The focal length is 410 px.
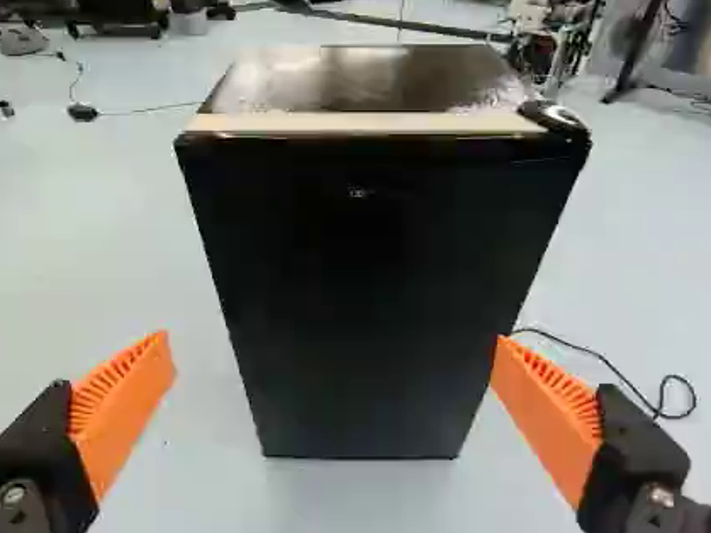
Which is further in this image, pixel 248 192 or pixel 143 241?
pixel 143 241

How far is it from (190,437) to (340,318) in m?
0.639

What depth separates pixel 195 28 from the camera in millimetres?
4039

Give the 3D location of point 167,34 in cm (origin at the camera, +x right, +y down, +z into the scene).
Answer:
(-201.1, -247.4, 413.9)

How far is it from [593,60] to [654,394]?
2.927m

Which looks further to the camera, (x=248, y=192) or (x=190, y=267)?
(x=190, y=267)

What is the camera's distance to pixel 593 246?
1626 millimetres

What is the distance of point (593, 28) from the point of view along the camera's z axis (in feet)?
9.993

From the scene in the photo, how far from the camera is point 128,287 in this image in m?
1.374

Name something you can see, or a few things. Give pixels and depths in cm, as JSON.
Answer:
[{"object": "fridge", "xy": [362, 289], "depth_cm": 58.9}]

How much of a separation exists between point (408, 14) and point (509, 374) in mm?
5545

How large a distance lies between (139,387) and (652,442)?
0.556ft

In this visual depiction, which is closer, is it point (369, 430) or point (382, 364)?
point (382, 364)

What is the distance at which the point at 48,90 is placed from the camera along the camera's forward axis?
282.8 cm

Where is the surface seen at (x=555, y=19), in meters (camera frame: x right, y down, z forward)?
(1.253, -1.550, 2.533)

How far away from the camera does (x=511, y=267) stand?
56.6 centimetres

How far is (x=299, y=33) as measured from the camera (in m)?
4.181

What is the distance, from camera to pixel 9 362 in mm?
1130
